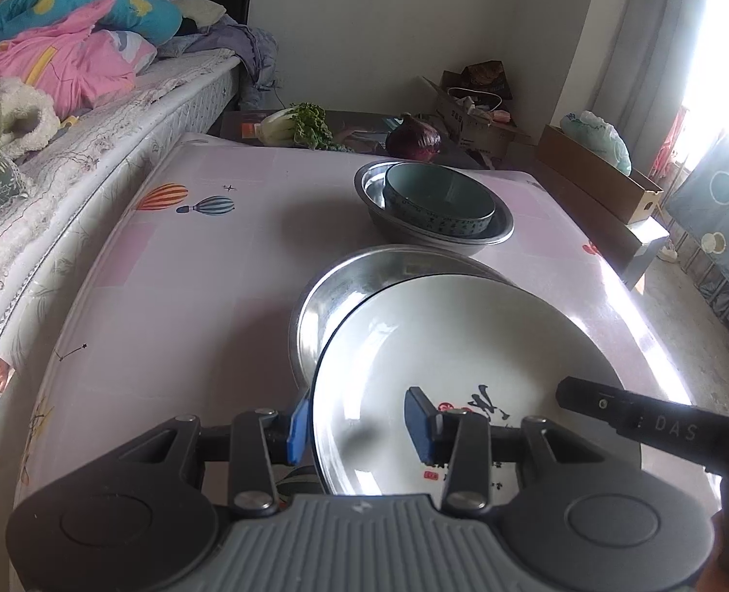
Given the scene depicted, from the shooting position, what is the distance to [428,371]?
0.580ft

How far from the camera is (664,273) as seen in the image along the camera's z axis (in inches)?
60.58

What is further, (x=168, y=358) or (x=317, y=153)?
(x=317, y=153)

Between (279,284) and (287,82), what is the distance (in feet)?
5.467

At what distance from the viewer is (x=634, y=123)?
101.2cm

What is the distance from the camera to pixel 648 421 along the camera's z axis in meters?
0.124

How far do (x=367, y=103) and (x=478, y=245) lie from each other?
1.649 metres

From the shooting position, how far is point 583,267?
0.397 m

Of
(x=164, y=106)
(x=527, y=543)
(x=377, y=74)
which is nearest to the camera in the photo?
(x=527, y=543)

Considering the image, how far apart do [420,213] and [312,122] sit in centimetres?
33.5

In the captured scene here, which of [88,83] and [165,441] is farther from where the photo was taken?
[88,83]

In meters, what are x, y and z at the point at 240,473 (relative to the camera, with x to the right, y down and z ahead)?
(-0.026, 0.036, 0.065)

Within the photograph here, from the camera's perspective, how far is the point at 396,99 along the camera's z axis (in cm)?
164.8

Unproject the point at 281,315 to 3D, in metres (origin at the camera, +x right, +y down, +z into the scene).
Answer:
(-0.059, 0.014, 0.256)

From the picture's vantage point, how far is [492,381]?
0.603 feet

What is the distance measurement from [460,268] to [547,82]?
1.437 metres

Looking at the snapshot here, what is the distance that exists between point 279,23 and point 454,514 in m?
1.887

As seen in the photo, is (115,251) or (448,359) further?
(115,251)

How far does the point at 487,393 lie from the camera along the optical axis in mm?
180

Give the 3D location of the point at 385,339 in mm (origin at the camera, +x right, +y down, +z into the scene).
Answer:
(10, 21, 172)

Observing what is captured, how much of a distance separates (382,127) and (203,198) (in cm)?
53.6

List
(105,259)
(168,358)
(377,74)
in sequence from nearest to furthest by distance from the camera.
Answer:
1. (168,358)
2. (105,259)
3. (377,74)

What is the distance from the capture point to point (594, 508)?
0.047 meters
